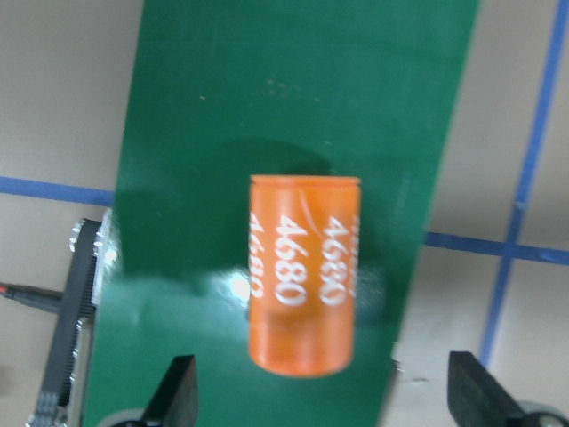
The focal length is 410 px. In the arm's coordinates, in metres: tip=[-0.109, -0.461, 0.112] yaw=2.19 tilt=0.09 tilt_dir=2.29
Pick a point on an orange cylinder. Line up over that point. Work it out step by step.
Orange cylinder: at (303, 217)
Where the gripper would land: (317, 359)
Gap right in the image ≈ -0.004 m
Gap up in the image ≈ 0.056 m
Image right, in the arm's axes = (cos(yaw), sin(yaw)) = (cos(2.19), sin(2.19)) = (-0.580, 0.814)
Image up, in the arm's axes = (-sin(yaw), cos(yaw)) = (-0.814, -0.580)
Move = gap right × image right + gap up × image up = -0.004 × (-0.580, 0.814) + 0.056 × (-0.814, -0.580) = (-0.043, -0.036) m
Target = tip + move = (-0.109, -0.461) + (-0.043, -0.036) = (-0.152, -0.497) m
Distance to move = √((-0.043)² + (-0.036)²) = 0.056 m
Lined up to begin with (within 0.02 m)? 0.056 ≥ 0.02, so no
